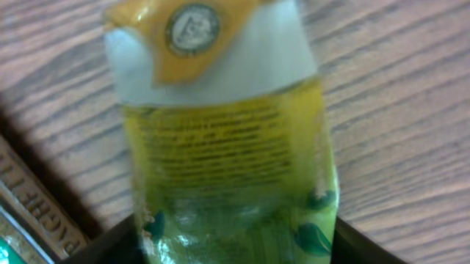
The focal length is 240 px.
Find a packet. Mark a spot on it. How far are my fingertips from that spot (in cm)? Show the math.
Where the fingertips would meet: at (232, 218), depth ≈ 9.5 cm
Packet: at (214, 67), depth ≈ 9.3 cm
Ahead = object depth - fingertip depth = 9.3 - 9.5 = -0.2 cm
Right of the fingertips ≈ -0.7 cm
Down from the fingertips ≈ -6.0 cm
Distance = sqrt(ahead^2 + right^2 + down^2) = sqrt((-0.2)^2 + (-0.7)^2 + (-6.0)^2) = 6.0 cm
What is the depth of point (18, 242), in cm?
8.8
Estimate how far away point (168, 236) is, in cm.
7.5
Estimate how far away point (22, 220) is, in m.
0.090
